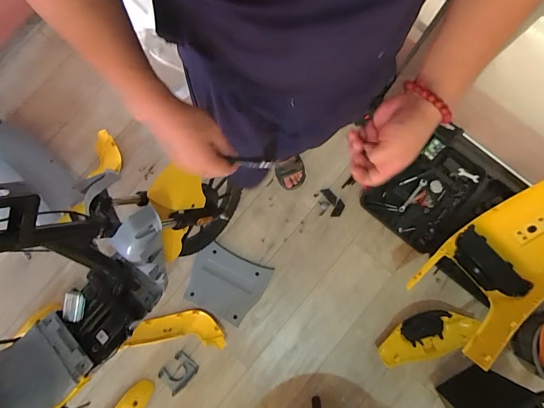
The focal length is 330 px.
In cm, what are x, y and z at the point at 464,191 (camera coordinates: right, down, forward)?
(75.6, -4.9, 128.8)

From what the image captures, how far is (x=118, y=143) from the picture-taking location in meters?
1.374

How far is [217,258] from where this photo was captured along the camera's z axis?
127.4 cm

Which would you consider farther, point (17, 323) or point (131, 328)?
point (17, 323)

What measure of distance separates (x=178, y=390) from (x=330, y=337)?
1.931 feet

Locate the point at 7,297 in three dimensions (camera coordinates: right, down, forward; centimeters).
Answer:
(-100.2, 35.4, 124.9)

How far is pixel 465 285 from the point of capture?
4.010 feet

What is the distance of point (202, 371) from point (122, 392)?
30.0 centimetres

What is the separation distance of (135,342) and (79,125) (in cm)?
93.9

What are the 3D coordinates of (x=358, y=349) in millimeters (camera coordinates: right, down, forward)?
(326, 547, 1233)

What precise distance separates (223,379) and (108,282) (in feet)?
1.819

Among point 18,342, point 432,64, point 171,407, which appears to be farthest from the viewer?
point 171,407

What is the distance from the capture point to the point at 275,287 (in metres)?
1.273

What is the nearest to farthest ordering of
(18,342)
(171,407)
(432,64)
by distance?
(432,64)
(18,342)
(171,407)

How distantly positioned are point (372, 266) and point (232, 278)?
1.790 feet

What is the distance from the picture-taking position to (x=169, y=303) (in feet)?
4.194

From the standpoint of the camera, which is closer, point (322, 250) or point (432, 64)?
point (432, 64)

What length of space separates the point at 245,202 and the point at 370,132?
3.016 ft

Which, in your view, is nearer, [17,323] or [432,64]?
[432,64]

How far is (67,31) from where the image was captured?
343 mm

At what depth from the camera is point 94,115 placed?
1427 mm

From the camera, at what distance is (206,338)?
48.50 inches

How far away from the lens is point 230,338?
123.7cm
